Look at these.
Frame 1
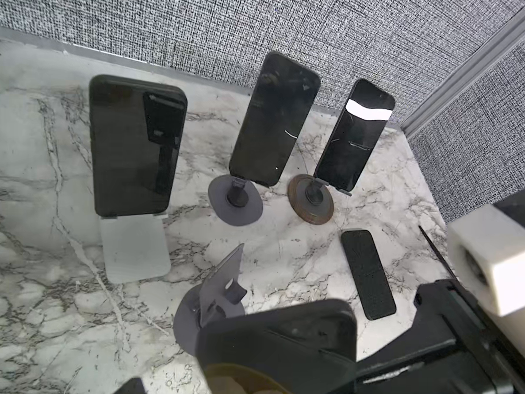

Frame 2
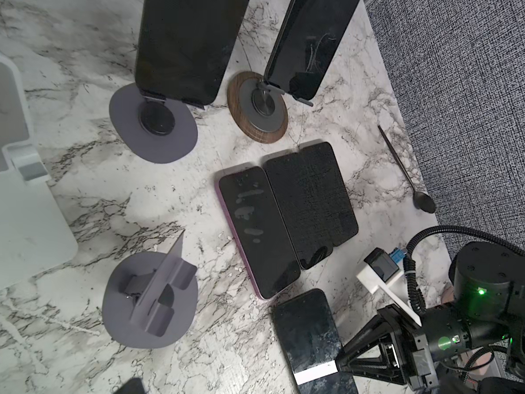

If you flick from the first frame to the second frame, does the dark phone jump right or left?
left
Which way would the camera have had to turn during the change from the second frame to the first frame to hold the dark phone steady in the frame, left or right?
right
